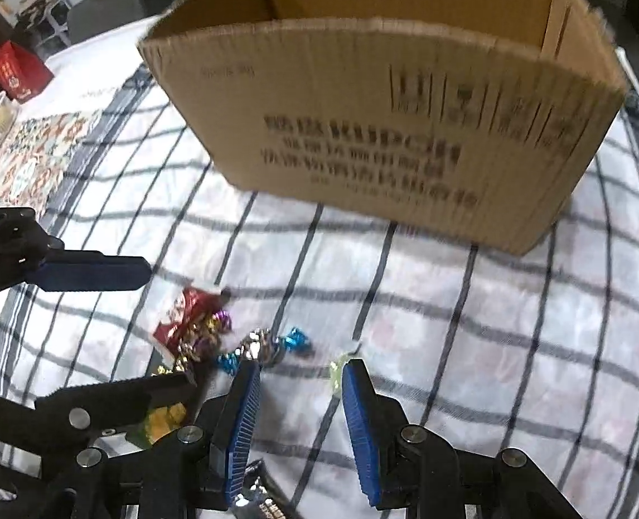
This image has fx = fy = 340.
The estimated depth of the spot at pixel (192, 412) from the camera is 21.2 centimetres.
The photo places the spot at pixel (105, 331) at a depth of 25.4 centimetres.
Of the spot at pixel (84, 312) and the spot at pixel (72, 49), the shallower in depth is the spot at pixel (84, 312).
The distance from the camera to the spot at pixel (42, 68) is 54.7 centimetres.
